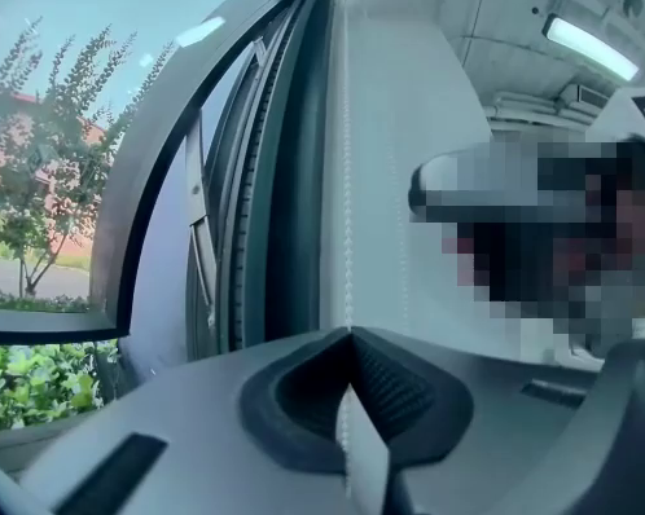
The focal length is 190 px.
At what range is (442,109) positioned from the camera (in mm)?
186

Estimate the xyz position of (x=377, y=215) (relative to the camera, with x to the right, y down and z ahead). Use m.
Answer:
(0.061, -0.047, 0.208)

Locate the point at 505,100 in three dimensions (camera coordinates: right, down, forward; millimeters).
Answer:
(1705, -1454, 992)

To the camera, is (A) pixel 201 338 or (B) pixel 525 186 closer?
(B) pixel 525 186

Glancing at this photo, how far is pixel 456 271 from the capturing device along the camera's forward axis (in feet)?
0.58

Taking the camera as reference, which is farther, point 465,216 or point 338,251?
point 338,251

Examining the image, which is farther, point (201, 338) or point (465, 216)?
point (201, 338)

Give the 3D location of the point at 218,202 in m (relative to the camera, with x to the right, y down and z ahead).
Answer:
(-0.127, -0.063, 0.218)

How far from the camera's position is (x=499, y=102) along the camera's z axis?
38.85 inches

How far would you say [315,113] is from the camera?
0.20m

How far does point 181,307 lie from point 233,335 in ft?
0.42

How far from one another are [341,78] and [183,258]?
1.170 ft

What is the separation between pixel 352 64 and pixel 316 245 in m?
0.32

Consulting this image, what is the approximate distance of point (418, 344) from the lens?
8.5cm

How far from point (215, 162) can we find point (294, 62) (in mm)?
182

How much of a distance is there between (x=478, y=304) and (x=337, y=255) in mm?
163

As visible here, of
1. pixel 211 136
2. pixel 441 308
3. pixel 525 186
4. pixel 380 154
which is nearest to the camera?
pixel 525 186

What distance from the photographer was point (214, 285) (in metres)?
0.19

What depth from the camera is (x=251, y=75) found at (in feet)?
0.80

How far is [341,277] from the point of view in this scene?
21.5cm

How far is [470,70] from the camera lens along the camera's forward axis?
95.2 centimetres

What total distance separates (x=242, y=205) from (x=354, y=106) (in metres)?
0.21

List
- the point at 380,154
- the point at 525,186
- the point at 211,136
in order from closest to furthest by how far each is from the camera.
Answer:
1. the point at 525,186
2. the point at 380,154
3. the point at 211,136
